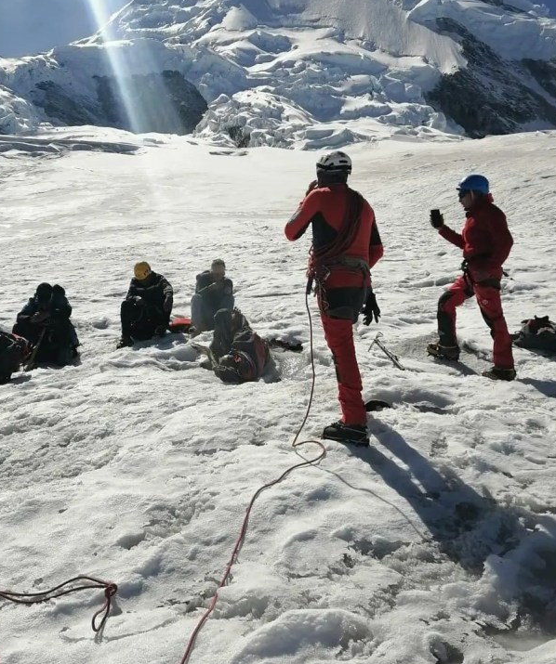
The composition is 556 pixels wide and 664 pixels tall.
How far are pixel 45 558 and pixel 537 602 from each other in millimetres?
2868

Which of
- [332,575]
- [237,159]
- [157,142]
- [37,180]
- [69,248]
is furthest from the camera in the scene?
[157,142]

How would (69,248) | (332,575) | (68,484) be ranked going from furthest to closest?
(69,248), (68,484), (332,575)

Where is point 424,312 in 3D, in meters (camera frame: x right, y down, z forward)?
(2.15, -0.30, 8.30)

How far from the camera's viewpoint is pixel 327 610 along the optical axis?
9.59 ft

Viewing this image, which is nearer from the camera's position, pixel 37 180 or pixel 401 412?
pixel 401 412

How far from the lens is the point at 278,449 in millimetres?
4514

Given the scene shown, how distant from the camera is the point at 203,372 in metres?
6.47

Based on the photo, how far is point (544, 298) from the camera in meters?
8.53

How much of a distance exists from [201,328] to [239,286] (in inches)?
123

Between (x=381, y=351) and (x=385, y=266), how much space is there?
537cm

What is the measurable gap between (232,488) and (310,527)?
0.70 metres

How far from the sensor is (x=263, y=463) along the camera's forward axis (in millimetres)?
4297

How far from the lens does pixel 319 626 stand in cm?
284

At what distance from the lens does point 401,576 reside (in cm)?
322

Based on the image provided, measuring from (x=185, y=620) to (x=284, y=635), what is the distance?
0.55 m

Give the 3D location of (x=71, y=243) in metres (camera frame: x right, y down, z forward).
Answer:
(-6.79, -2.90, 17.64)

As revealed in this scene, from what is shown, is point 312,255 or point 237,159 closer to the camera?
point 312,255

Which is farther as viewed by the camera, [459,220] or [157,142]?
[157,142]

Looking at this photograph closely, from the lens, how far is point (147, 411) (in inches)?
209

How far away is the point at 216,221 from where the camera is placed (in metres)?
20.8

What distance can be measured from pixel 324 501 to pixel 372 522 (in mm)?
355

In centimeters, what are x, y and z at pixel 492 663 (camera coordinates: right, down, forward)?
(98, 153, 268)
